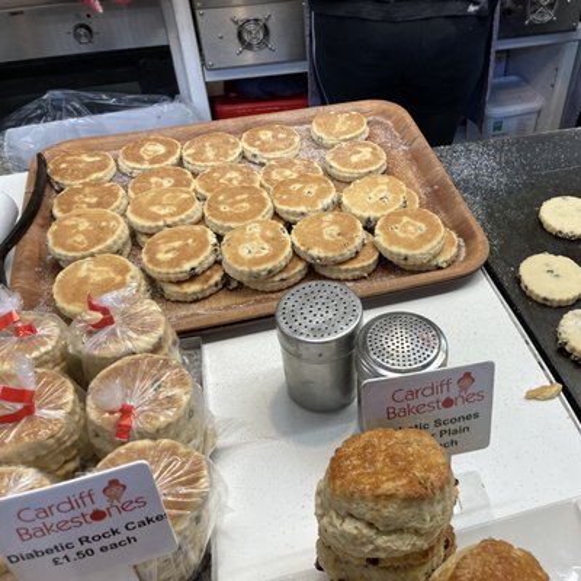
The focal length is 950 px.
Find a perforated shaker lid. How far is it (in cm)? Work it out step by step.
Location: (400, 344)
Opposite edges: (356, 347), (445, 342)
Apparent span = √((445 - 356)² + (347 - 342)²) = 89 px
Real span ≈ 6.5 cm
Depth = focal length × real span / apparent span = 950 × 6.5 / 89 = 69.4 cm
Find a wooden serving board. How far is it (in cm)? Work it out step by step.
Location: (254, 301)
Opposite edges: (15, 253), (455, 192)
Apparent span = √((455 - 15)² + (253 - 192)²) = 444 px
Real span ≈ 43.2 cm
Depth = focal length × real span / apparent span = 950 × 43.2 / 444 = 92.4 cm
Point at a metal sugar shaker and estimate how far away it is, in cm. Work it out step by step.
Location: (320, 343)
Opposite edges: (317, 281), (321, 410)
Apparent span = √((321 - 317)² + (410 - 281)²) = 129 px
Real span ≈ 9.8 cm
Depth = focal length × real span / apparent span = 950 × 9.8 / 129 = 72.2 cm
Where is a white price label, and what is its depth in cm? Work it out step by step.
Location: (435, 404)
Opposite edges: (360, 401), (491, 407)
Apparent span = √((491 - 360)² + (407 - 401)²) = 131 px
Real span ≈ 8.8 cm
Depth = focal length × real span / apparent span = 950 × 8.8 / 131 = 63.8 cm
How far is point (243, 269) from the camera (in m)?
0.855
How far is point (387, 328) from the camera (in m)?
0.711
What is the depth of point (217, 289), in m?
0.874
